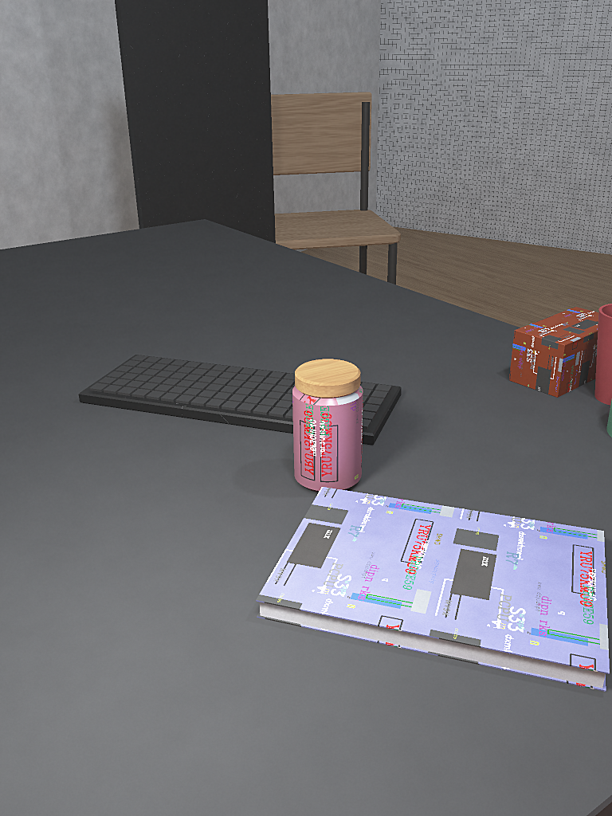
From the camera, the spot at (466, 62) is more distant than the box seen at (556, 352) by 3.11 meters.
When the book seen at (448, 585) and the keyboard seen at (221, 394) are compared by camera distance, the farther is the keyboard.
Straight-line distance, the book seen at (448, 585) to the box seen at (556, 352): 0.41 meters.
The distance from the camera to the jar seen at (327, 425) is 0.68 meters.
